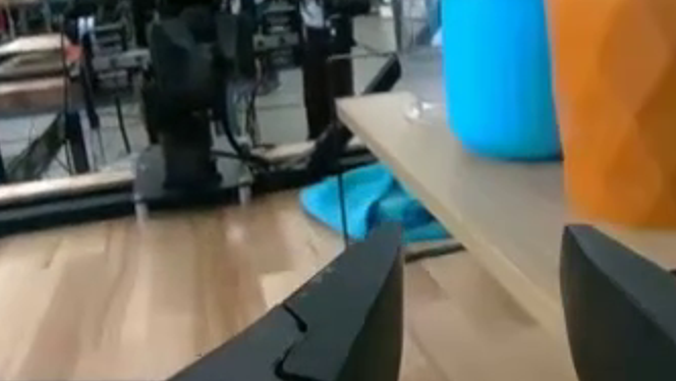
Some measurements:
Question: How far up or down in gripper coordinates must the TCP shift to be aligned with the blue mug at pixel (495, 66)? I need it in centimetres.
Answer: 2.3 centimetres down

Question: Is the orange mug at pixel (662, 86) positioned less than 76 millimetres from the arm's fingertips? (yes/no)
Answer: No

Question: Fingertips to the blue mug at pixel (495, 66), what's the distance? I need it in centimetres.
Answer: 23.2 centimetres

